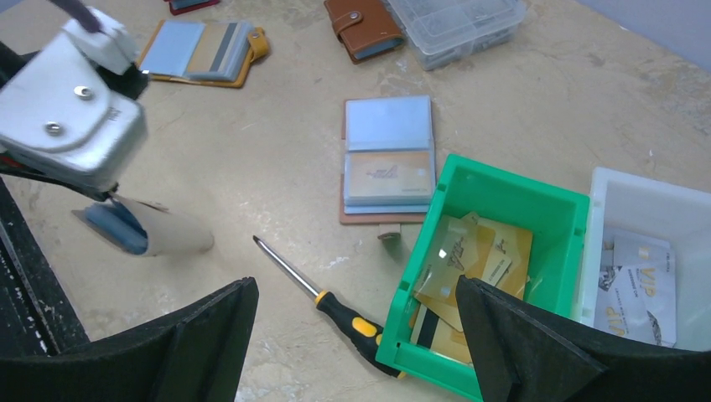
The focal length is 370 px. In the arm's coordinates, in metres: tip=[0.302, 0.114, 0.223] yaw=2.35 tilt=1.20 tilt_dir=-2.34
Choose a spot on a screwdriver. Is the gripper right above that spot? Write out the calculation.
Screwdriver: at (341, 316)
Spot straight below the gripper: (376, 317)
Error right in the image: about -0.030 m
Error up in the image: about 0.001 m
Image right, in the arm's axes = (cos(yaw), sin(yaw)) = (cos(2.35), sin(2.35)) = (-0.703, 0.711)
Image up, in the arm's axes = (-sin(yaw), cos(yaw)) = (-0.711, -0.703)
Move = error right * image right + error up * image up = -0.030 * (-0.703, 0.711) + 0.001 * (-0.711, -0.703) = (0.020, -0.022) m
Target = tip + move = (0.302, 0.114) + (0.020, -0.022) = (0.322, 0.092) m
Length of the move = sqrt(0.020^2 + (-0.022)^2) = 0.030 m
Lined up (within 0.02 m)? 0.030 >= 0.02, so no
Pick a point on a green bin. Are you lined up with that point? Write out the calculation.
Green bin: at (502, 179)
Spot straight below the gripper: (376, 317)
Error right in the image: about 0.110 m
Error up in the image: about 0.103 m
Image right, in the arm's axes = (cos(yaw), sin(yaw)) = (cos(2.35), sin(2.35)) = (-0.703, 0.711)
Image up, in the arm's axes = (-sin(yaw), cos(yaw)) = (-0.711, -0.703)
Move = error right * image right + error up * image up = 0.110 * (-0.703, 0.711) + 0.103 * (-0.711, -0.703) = (-0.151, 0.006) m
Target = tip + move = (0.302, 0.114) + (-0.151, 0.006) = (0.151, 0.120) m
Length of the move = sqrt((-0.151)^2 + 0.006^2) = 0.151 m
Lined up (within 0.02 m)? 0.151 >= 0.02, so no
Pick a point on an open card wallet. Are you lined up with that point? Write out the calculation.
Open card wallet: at (388, 160)
Spot straight below the gripper: (376, 317)
Error right in the image: about 0.017 m
Error up in the image: about 0.163 m
Image right, in the arm's axes = (cos(yaw), sin(yaw)) = (cos(2.35), sin(2.35)) = (-0.703, 0.711)
Image up, in the arm's axes = (-sin(yaw), cos(yaw)) = (-0.711, -0.703)
Move = error right * image right + error up * image up = 0.017 * (-0.703, 0.711) + 0.163 * (-0.711, -0.703) = (-0.128, -0.103) m
Target = tip + move = (0.302, 0.114) + (-0.128, -0.103) = (0.174, 0.011) m
Length of the move = sqrt((-0.128)^2 + (-0.103)^2) = 0.164 m
Lined up (within 0.02 m)? 0.164 >= 0.02, so no
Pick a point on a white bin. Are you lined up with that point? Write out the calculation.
White bin: at (645, 196)
Spot straight below the gripper: (376, 317)
Error right in the image: about 0.228 m
Error up in the image: about 0.087 m
Image right, in the arm's axes = (cos(yaw), sin(yaw)) = (cos(2.35), sin(2.35)) = (-0.703, 0.711)
Image up, in the arm's axes = (-sin(yaw), cos(yaw)) = (-0.711, -0.703)
Move = error right * image right + error up * image up = 0.228 * (-0.703, 0.711) + 0.087 * (-0.711, -0.703) = (-0.222, 0.101) m
Target = tip + move = (0.302, 0.114) + (-0.222, 0.101) = (0.080, 0.215) m
Length of the move = sqrt((-0.222)^2 + 0.101^2) = 0.244 m
Lined up (within 0.02 m)? 0.244 >= 0.02, so no
